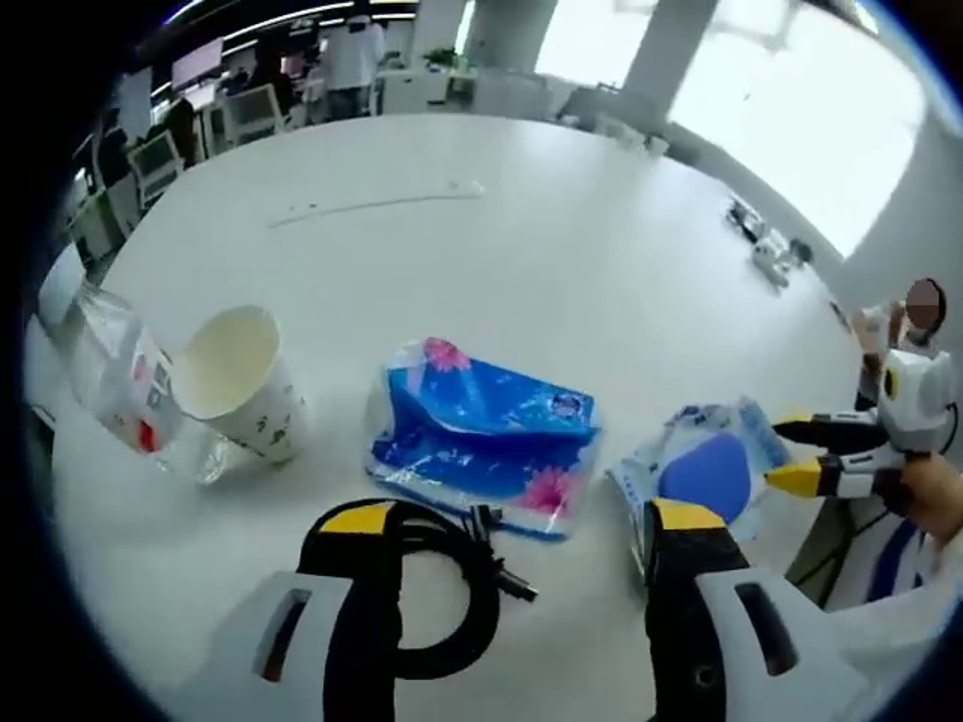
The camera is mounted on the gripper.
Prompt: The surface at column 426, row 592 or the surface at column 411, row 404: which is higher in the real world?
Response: surface at column 411, row 404

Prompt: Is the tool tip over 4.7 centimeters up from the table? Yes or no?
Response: yes

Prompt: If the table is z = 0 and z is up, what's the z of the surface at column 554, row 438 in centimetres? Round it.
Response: 3

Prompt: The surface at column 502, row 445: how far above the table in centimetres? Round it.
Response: 2

